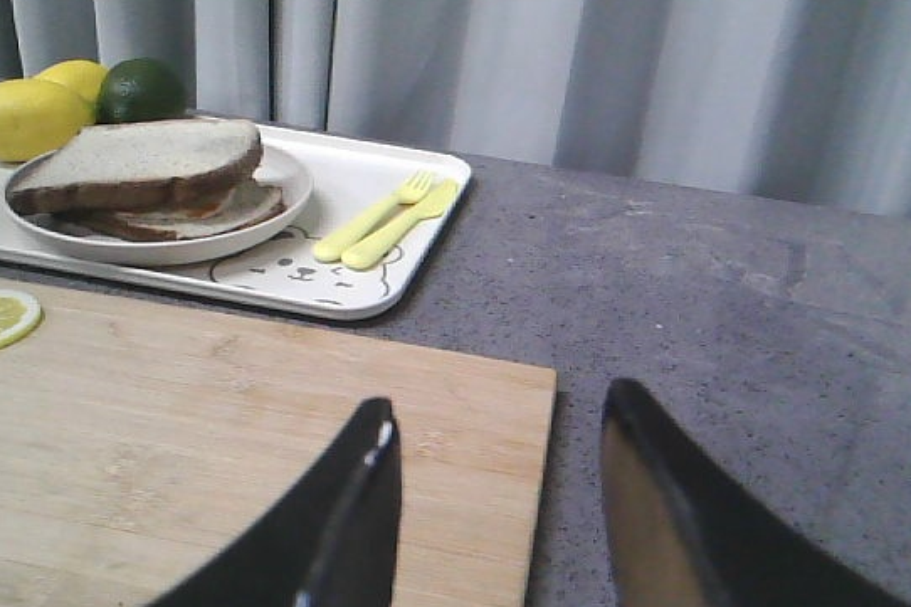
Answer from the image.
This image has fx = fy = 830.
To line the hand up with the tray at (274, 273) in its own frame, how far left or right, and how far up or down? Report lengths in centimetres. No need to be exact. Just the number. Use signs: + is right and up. (-14, -14)
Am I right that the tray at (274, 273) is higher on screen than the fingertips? yes
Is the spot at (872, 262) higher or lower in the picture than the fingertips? higher
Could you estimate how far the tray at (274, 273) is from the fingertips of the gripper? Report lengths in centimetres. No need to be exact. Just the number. 44
